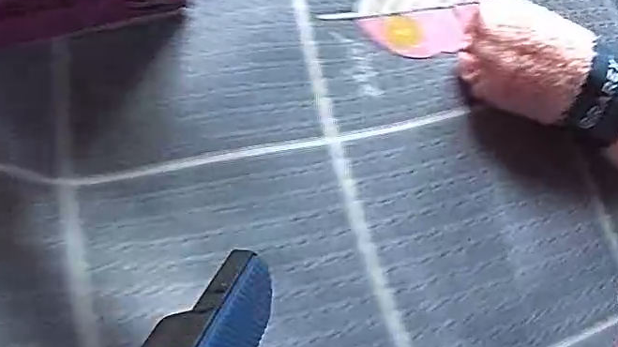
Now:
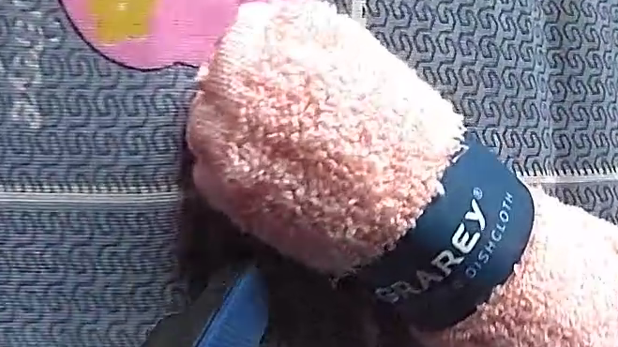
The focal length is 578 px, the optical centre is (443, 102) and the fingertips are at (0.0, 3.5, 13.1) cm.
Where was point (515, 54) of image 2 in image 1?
[602, 17]
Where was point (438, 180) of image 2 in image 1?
[591, 50]
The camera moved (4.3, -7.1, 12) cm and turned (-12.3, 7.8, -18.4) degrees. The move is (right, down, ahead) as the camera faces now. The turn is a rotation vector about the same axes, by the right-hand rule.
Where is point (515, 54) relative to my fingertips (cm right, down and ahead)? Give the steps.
In image 1: (602, 17)
Lens distortion: small
Without the rotation = (602, 17) rotated by (12.3, -7.8, 18.4) degrees = (565, -65)
Disparity in y = -65 - 54 = -119 px
Pixels from centre = -65 - 102 = -167 px
Depth = (focal length · move down - pixels from centre · move ahead) / disparity = (578 · (-7.1) - (-167) · 12) / (-119) = (-4103.8 - (-2004)) / (-119) = -2099.8 / (-119) = 17.6 cm
Right of the camera = (x - centre x) · depth / focal length = (515 - 443) · 17.6 / 578 = 2.2 cm
Down from the camera = (y - centre y) · depth / focal length = (54 - 102) · 17.6 / 578 = -1.5 cm
From the fingertips = (right, down, depth) - fingertips = (2.2, -1.5, 17.6) - (0.0, 3.5, 13.1) = (2.2, -5.0, 4.5) cm
Between the fingers? no
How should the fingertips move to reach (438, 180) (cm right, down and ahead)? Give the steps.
In image 1: (591, 50)
Lens distortion: small
Without the rotation = (591, 50) rotated by (12.3, -7.8, 18.4) degrees = (543, -36)
Disparity in y = -36 - 180 = -216 px
Pixels from centre = -36 - 102 = -138 px
Depth = (focal length · move down - pixels from centre · move ahead) / disparity = (578 · (-7.1) - (-138) · 12) / (-216) = (-4103.8 - (-1656)) / (-216) = -2447.8 / (-216) = 11.3 cm
Right of the camera = (x - centre x) · depth / focal length = (438 - 443) · 11.3 / 578 = -0.1 cm
Down from the camera = (y - centre y) · depth / focal length = (180 - 102) · 11.3 / 578 = 1.5 cm
From the fingertips = (right, down, depth) - fingertips = (-0.1, 1.5, 11.3) - (0.0, 3.5, 13.1) = (-0.1, -2.0, -1.8) cm
Between the fingers? no
